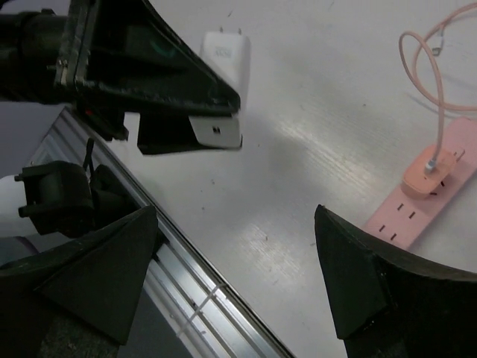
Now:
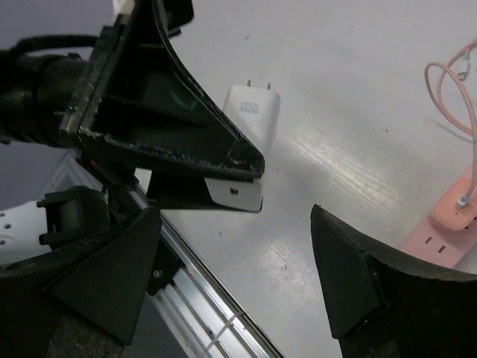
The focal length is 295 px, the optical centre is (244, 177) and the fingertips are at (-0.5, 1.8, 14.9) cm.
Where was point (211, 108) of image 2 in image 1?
[189, 54]
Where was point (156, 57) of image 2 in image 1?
[133, 8]
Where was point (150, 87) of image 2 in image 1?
[131, 38]
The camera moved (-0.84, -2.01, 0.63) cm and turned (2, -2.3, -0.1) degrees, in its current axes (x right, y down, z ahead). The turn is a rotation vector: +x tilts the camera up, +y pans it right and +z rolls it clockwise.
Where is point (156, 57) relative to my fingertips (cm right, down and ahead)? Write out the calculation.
In image 1: (133, 8)
Lens distortion: small
Without the rotation = (133, 8) rotated by (-2, 2.3, 0.1) degrees = (149, 23)
Disparity in y = 23 - 57 = -34 px
Pixels from centre = 23 - 177 = -154 px
Depth = (focal length × move down - pixels from centre × move ahead) / disparity = (295 × (-2.01) - (-154) × 0.63) / (-34) = (-592.95 - (-97.02)) / (-34) = -495.93 / (-34) = 14.6 cm
Right of the camera = (x - centre x) × depth / focal length = (156 - 244) × 14.6 / 295 = -4.4 cm
Down from the camera = (y - centre y) × depth / focal length = (57 - 177) × 14.6 / 295 = -5.9 cm
Offset = (right, down, depth) - fingertips = (-4.4, -5.9, 14.6) - (-0.5, 1.8, 14.9) = (-3.9, -7.7, -0.3) cm
Between the fingers? no
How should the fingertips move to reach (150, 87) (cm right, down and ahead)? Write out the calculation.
In image 1: (131, 38)
Lens distortion: small
Without the rotation = (131, 38) rotated by (-2, 2.3, 0.1) degrees = (146, 52)
Disparity in y = 52 - 87 = -35 px
Pixels from centre = 52 - 177 = -125 px
Depth = (focal length × move down - pixels from centre × move ahead) / disparity = (295 × (-2.01) - (-125) × 0.63) / (-35) = (-592.95 - (-78.75)) / (-35) = -514.2 / (-35) = 14.7 cm
Right of the camera = (x - centre x) × depth / focal length = (150 - 244) × 14.7 / 295 = -4.7 cm
Down from the camera = (y - centre y) × depth / focal length = (87 - 177) × 14.7 / 295 = -4.5 cm
Offset = (right, down, depth) - fingertips = (-4.7, -4.5, 14.7) - (-0.5, 1.8, 14.9) = (-4.2, -6.3, -0.2) cm
Between the fingers? no
